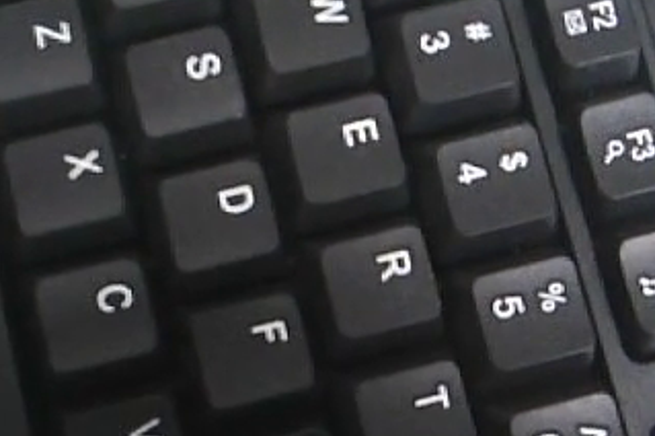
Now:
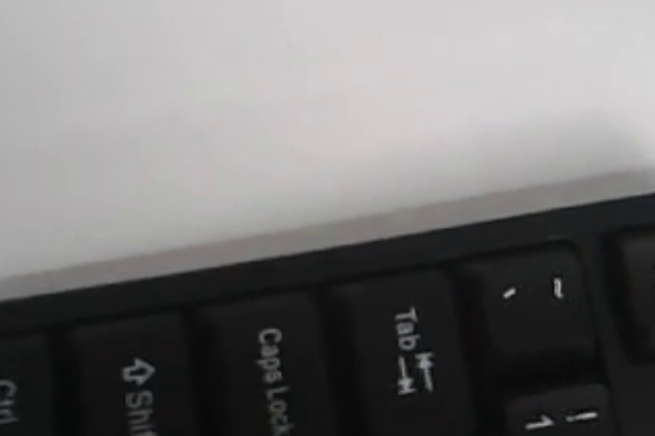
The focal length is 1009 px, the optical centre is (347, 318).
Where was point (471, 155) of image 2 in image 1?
out of view
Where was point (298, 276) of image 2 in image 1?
out of view
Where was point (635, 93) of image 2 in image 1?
out of view
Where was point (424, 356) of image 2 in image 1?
out of view
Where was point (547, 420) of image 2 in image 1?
out of view
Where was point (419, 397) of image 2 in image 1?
out of view
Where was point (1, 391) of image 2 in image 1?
out of view
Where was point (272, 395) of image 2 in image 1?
out of view
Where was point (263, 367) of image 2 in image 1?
out of view
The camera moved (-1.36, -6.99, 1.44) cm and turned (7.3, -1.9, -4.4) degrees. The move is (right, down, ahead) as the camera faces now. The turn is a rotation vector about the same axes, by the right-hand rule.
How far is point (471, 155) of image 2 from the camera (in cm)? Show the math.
Same point in image 1: out of view, so can't triangulate
Estimated depth ≈ 17.2 cm
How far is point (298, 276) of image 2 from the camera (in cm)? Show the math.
Same point in image 1: out of view, so can't triangulate
Estimated depth ≈ 14.8 cm
